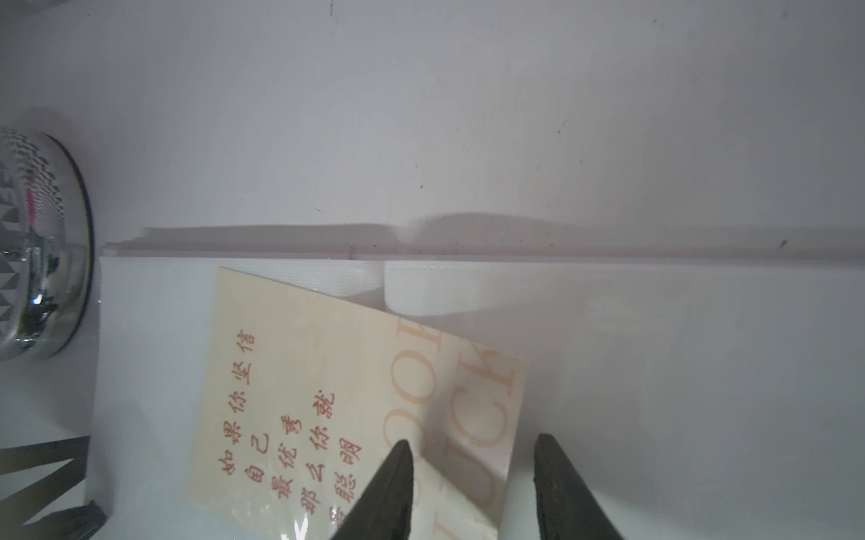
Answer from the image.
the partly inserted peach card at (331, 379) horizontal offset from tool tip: left by 2.0 in
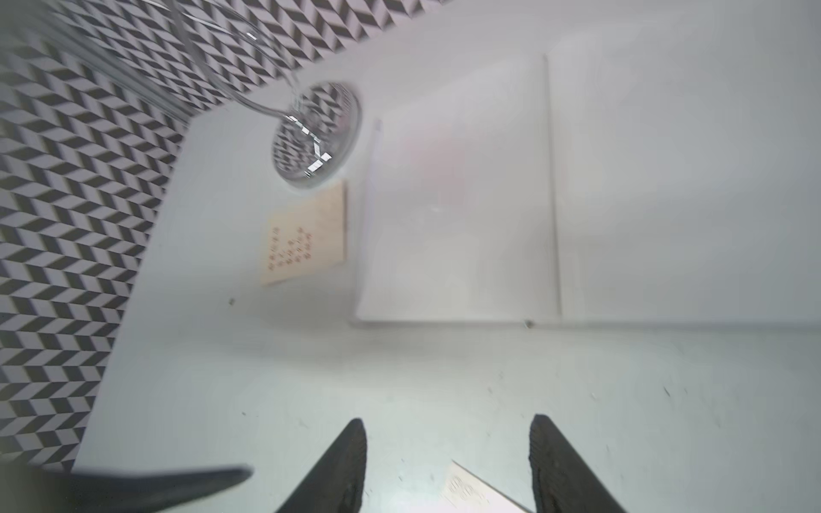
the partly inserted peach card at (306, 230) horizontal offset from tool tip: left by 6.1 in
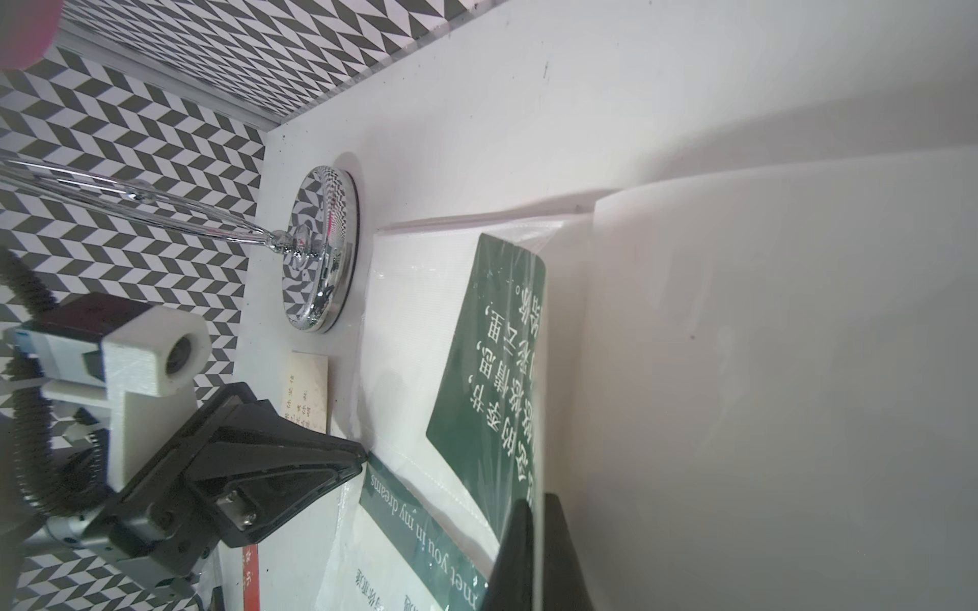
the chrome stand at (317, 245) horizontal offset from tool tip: left by 6.8 in
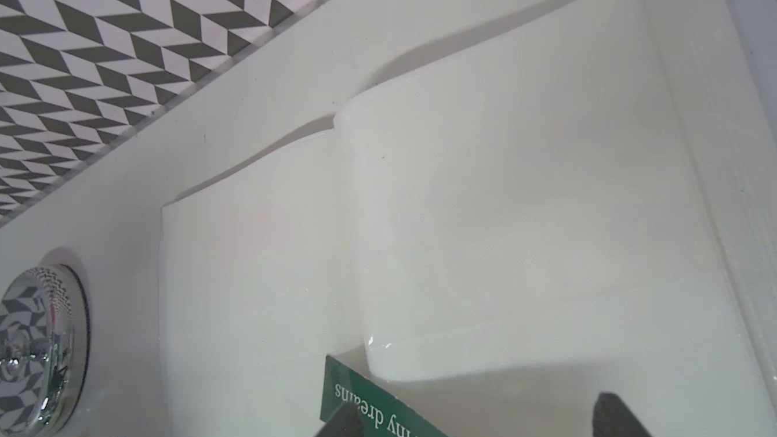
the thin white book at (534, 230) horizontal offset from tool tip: right by 1.6 in
